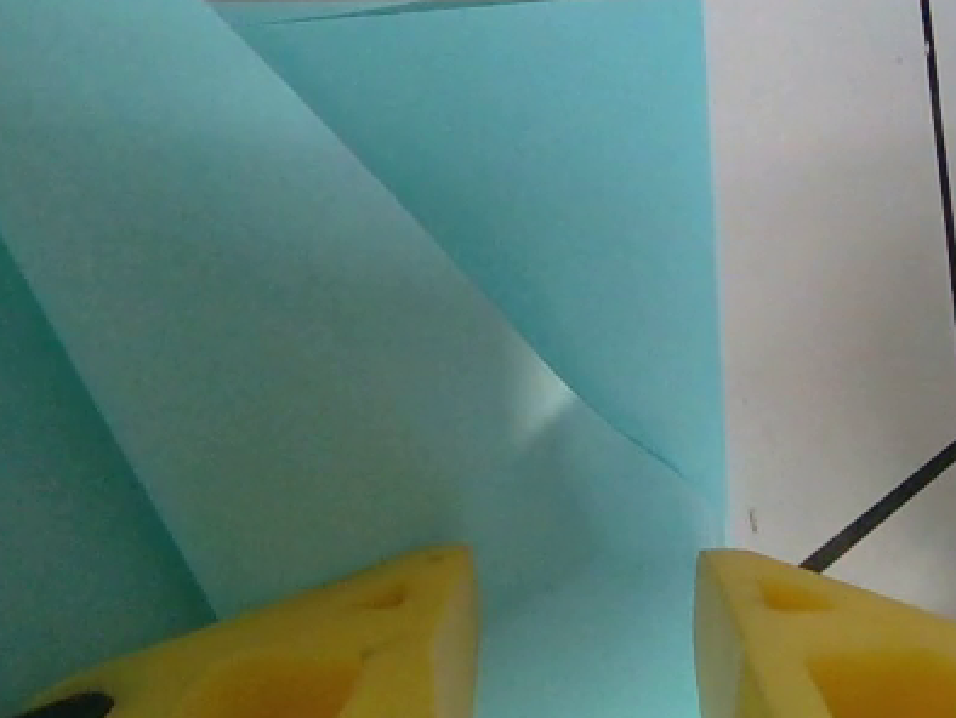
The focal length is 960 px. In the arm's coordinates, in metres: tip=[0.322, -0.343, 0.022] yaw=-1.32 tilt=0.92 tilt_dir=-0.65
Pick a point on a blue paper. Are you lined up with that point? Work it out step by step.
Blue paper: pixel (323, 408)
Spot straight below the gripper: (516, 576)
Error right in the picture ≈ -0.023 m
Error up in the picture ≈ 0.019 m
Picture right, in the arm's axes = (cos(yaw), sin(yaw)) = (cos(-1.32), sin(-1.32)) = (0.248, -0.969)
Picture up, in the arm's axes = (-sin(yaw), cos(yaw)) = (0.969, 0.248)
Move = error right · picture right + error up · picture up = -0.023 · (0.248, -0.969) + 0.019 · (0.969, 0.248) = (0.013, 0.027) m
Goal = tip + move = (0.322, -0.343) + (0.013, 0.027) = (0.335, -0.316) m
Length of the move = √(0.013² + 0.027²) = 0.030 m
Lined up (within 0.02 m)? 0.030 ≥ 0.02, so no
